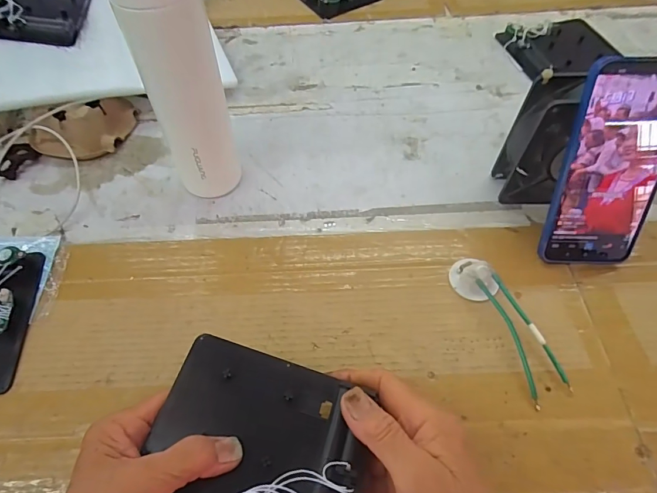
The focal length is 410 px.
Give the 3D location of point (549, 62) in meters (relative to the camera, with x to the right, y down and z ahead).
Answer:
(0.285, -0.238, 0.567)

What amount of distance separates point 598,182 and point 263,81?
40.1 centimetres

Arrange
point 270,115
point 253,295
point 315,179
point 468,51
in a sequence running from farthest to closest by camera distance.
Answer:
point 468,51 > point 270,115 > point 315,179 > point 253,295

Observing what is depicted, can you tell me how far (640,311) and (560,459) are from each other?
154 millimetres

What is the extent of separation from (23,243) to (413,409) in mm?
386

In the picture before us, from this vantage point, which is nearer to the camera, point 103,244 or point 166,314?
point 166,314

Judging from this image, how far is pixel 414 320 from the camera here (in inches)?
13.94

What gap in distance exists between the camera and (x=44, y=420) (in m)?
0.296

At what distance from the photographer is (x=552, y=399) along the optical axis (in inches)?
12.49

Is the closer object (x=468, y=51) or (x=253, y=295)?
(x=253, y=295)

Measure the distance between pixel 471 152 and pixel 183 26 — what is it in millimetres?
318

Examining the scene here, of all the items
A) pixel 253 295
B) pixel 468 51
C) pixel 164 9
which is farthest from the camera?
pixel 468 51

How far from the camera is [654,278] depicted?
1.251 ft

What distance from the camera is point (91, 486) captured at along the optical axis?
0.664 ft

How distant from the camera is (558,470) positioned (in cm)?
29.1

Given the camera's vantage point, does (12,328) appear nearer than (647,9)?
Yes

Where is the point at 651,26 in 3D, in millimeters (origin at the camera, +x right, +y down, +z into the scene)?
(453, -308, 626)

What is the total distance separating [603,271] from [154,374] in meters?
0.402

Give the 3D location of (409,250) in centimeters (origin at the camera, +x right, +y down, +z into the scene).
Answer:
(7.5, 0.5, 39.4)

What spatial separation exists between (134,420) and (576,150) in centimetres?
37.6

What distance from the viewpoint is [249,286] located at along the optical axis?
0.370 m

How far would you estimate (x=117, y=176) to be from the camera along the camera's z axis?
17.74 inches

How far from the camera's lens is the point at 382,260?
38.7 centimetres
